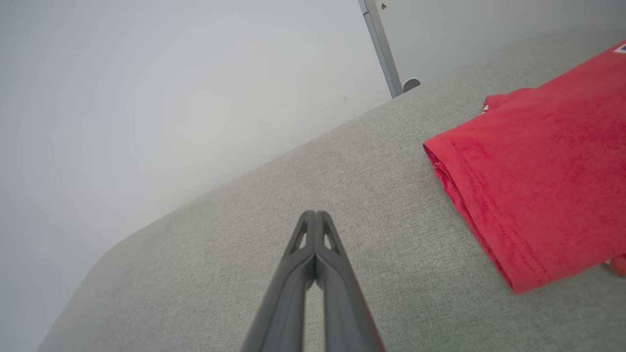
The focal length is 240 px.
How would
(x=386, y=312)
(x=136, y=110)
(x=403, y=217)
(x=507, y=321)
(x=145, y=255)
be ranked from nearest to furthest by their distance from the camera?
(x=507, y=321)
(x=386, y=312)
(x=403, y=217)
(x=145, y=255)
(x=136, y=110)

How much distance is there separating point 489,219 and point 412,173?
0.277 feet

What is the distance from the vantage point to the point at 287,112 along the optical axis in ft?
2.025

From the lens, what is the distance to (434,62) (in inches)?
24.03

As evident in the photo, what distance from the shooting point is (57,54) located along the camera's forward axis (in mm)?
453

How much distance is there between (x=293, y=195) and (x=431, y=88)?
0.813 feet

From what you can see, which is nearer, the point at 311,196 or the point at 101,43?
the point at 311,196

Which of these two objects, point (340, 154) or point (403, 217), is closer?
point (403, 217)

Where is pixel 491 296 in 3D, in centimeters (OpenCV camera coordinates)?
(10.7, 7.1, 13.9)

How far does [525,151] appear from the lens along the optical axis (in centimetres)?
15.8

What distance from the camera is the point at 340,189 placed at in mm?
267

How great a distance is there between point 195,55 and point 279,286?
1.999 feet

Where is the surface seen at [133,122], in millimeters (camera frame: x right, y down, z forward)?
(-444, -134, 592)

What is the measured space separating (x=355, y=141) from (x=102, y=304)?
474mm

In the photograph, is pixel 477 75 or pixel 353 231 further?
pixel 477 75

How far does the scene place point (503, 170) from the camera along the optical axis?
0.163 metres

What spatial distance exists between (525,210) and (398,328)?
0.109m

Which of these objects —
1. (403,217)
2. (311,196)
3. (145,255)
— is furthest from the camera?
(145,255)

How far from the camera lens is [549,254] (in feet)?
0.421

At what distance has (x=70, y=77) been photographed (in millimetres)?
476

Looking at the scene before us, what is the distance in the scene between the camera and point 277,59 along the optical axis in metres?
0.540

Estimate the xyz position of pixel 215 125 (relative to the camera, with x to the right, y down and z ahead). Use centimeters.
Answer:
(-25.1, -13.3, 63.6)

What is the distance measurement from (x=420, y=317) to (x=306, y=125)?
1.786 feet
